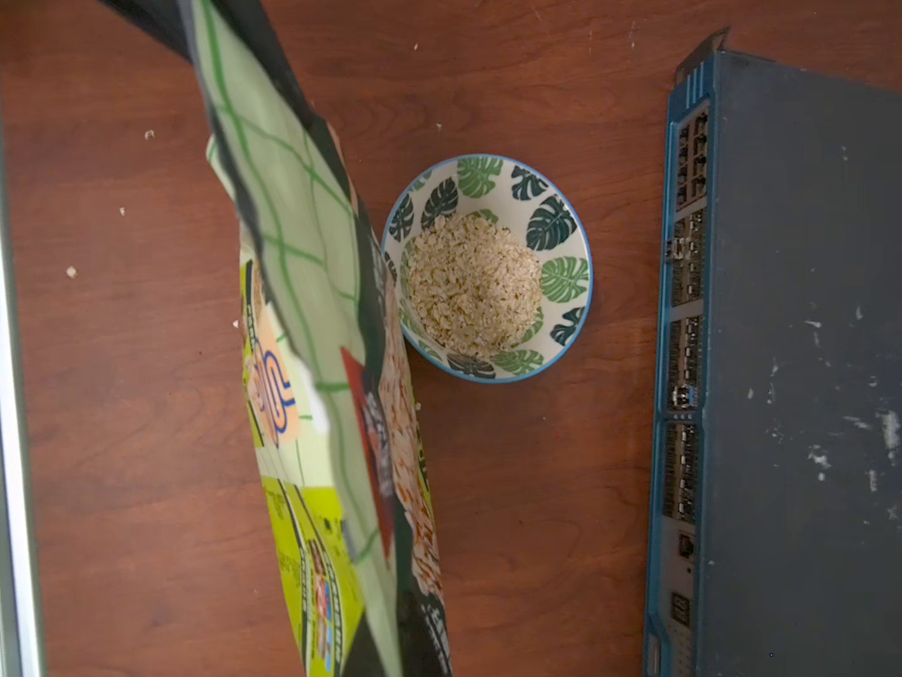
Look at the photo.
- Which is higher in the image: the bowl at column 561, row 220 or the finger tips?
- the bowl at column 561, row 220
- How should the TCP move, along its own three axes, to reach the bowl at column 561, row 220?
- 9.6cm to the right, 5.1cm up and 20.5cm forward
